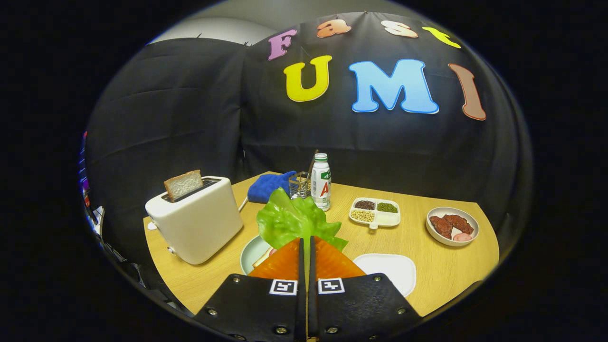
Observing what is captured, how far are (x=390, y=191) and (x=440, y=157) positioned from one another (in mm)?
279

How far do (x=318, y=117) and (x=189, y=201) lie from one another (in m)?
0.668

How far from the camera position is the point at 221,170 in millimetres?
1033

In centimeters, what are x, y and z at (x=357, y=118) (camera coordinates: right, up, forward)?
(20.8, 28.8, 59.6)

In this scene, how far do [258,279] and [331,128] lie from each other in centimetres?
70.7

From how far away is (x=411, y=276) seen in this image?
18.3 centimetres

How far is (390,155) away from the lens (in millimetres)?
563

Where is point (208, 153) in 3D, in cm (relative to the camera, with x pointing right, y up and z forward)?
(-70.1, 19.2, 91.5)

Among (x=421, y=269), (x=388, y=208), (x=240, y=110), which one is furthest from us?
(x=240, y=110)

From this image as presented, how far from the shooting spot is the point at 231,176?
3.670 ft

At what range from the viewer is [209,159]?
0.933 m

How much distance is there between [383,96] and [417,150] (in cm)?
28.1

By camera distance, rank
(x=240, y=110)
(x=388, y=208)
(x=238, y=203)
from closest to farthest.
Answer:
(x=388, y=208)
(x=238, y=203)
(x=240, y=110)

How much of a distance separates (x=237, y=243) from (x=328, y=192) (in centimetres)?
32.1

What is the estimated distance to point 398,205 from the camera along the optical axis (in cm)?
45.7

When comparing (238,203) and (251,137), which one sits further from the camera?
(251,137)

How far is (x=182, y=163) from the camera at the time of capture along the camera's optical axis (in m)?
0.760

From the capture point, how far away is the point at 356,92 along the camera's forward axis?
0.559 m

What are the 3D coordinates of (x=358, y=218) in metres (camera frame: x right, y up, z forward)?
(0.144, -0.137, 0.420)

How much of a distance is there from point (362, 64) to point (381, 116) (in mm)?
305

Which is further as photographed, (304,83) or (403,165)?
(304,83)

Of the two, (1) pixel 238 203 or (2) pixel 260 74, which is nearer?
(1) pixel 238 203

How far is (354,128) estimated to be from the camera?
0.620m
